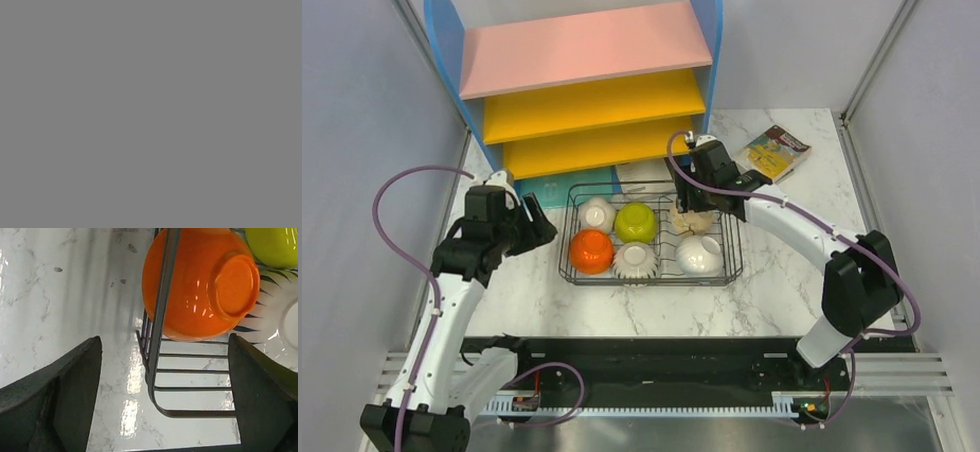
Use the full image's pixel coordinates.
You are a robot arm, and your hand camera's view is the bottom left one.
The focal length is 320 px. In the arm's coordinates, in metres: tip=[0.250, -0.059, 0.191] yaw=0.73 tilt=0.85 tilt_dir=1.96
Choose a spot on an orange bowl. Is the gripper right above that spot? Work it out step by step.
Orange bowl: at (200, 279)
Going straight down, the gripper lands at: (100, 304)
Error right in the picture: about 0.062 m
Error up in the picture: about 0.026 m
Picture right, in the arm's axes = (cos(yaw), sin(yaw)) = (cos(0.73), sin(0.73)) = (0.745, 0.667)
Picture up, in the arm's axes = (-sin(yaw), cos(yaw)) = (-0.667, 0.745)
Move = error right * picture right + error up * picture up = 0.062 * (0.745, 0.667) + 0.026 * (-0.667, 0.745) = (0.029, 0.061) m
Goal = tip + move = (0.250, -0.059) + (0.029, 0.061) = (0.279, 0.002) m
Distance to move = sqrt(0.029^2 + 0.061^2) = 0.068 m
Lined up (within 0.02 m)? 0.068 >= 0.02, so no
